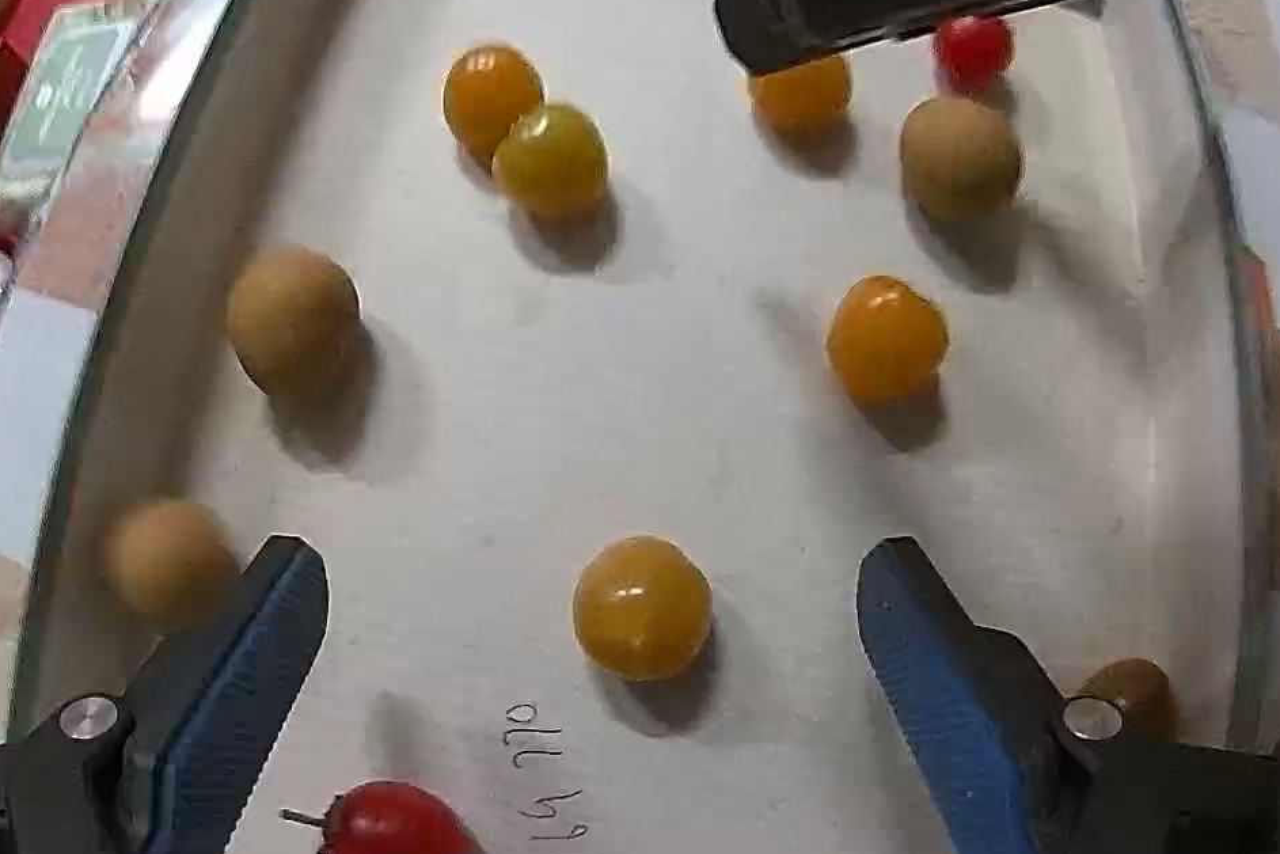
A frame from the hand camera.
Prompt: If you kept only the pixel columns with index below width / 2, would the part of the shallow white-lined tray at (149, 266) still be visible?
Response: Yes

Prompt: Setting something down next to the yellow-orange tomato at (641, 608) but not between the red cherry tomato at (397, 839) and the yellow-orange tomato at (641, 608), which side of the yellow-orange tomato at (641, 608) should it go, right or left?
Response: Right

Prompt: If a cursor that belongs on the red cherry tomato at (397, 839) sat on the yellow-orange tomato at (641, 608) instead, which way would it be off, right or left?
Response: Right

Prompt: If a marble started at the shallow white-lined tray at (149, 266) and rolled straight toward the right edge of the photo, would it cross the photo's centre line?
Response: Yes

